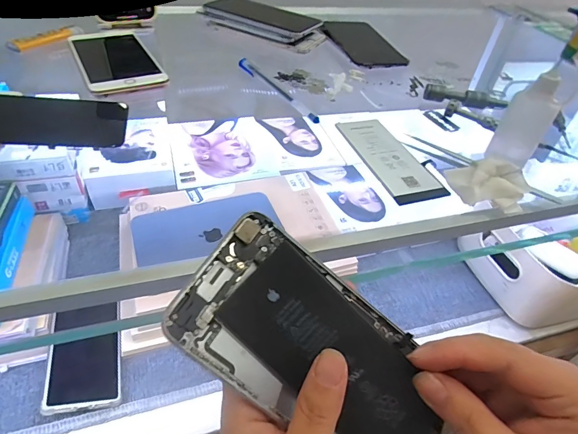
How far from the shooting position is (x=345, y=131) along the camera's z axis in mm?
350

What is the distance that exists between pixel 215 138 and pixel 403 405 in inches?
24.23

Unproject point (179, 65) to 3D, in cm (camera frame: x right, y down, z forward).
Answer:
(-23.4, -32.3, 80.1)

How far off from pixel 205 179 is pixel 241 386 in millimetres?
493

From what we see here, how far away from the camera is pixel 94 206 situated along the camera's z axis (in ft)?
2.043

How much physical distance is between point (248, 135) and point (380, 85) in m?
0.345

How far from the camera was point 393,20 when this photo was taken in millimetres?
1043

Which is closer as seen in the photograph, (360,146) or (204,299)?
(204,299)

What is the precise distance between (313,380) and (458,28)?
0.944 meters

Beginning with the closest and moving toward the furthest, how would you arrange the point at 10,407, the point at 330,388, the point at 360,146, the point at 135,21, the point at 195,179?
the point at 330,388 < the point at 360,146 < the point at 10,407 < the point at 135,21 < the point at 195,179

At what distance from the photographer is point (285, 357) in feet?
0.588

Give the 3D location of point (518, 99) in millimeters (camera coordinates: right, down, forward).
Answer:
(188, -96, 306)

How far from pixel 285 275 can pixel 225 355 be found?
0.046 metres

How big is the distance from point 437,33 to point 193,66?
599mm

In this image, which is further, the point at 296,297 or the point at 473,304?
the point at 473,304

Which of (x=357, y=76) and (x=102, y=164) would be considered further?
(x=102, y=164)

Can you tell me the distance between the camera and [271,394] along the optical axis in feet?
0.583

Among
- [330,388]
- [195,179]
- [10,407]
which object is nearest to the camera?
[330,388]

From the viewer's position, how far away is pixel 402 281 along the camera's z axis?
579mm

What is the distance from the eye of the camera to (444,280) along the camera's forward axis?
58.8 cm

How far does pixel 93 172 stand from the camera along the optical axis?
59.6 cm

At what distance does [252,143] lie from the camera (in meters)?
0.712

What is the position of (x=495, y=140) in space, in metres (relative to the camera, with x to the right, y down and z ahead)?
(0.183, -0.068, 0.331)
